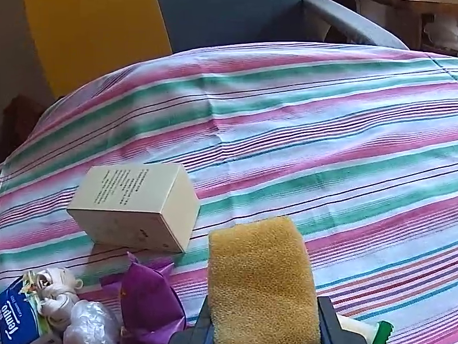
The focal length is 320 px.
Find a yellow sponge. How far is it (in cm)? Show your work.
Location: (261, 285)
Edges: (212, 316), (316, 307)
Apparent span = √((316 − 212)² + (316 − 307)²) = 104 px
Real span ≈ 3.4 cm
Distance = focal length × real span ÷ apparent span = 320 × 3.4 ÷ 104 = 10.5 cm
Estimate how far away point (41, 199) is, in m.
0.323
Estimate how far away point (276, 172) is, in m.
0.292
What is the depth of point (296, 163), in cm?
29.6
